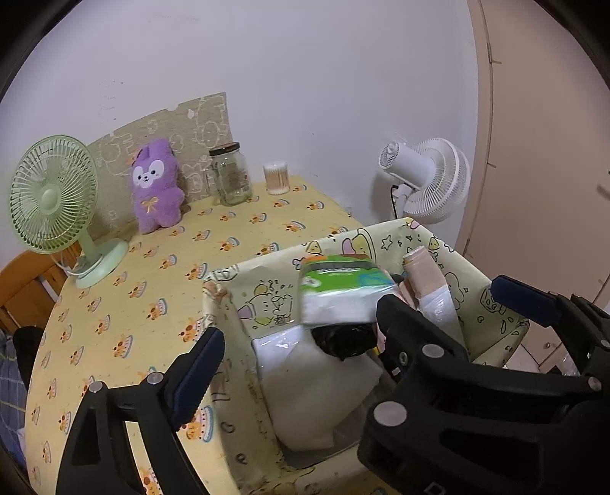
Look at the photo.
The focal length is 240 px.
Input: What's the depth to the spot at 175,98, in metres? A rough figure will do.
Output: 0.41m.
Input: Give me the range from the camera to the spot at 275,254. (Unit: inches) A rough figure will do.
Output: 7in.
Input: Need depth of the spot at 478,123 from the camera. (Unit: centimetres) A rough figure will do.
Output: 72cm.
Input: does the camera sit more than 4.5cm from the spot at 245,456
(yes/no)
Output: Yes.
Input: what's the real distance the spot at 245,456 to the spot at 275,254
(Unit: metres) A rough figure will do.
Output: 0.14m.
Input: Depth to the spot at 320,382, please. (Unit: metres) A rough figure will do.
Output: 0.15m.
